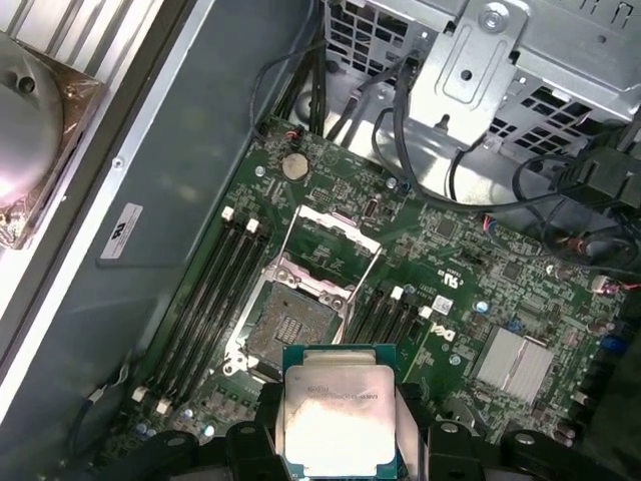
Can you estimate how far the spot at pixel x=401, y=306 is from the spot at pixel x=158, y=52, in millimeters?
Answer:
218
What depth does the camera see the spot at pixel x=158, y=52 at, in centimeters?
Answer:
15.9
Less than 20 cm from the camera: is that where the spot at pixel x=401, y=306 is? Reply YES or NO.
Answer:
NO
